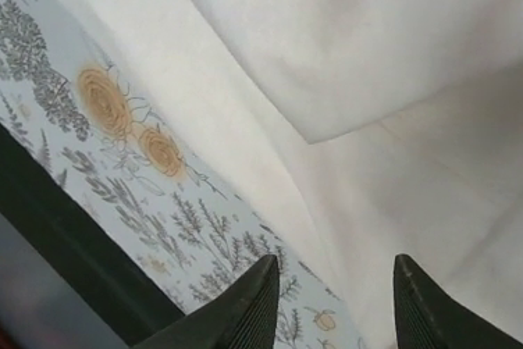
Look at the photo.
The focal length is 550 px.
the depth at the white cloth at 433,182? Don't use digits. seven inches
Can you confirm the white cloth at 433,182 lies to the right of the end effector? yep
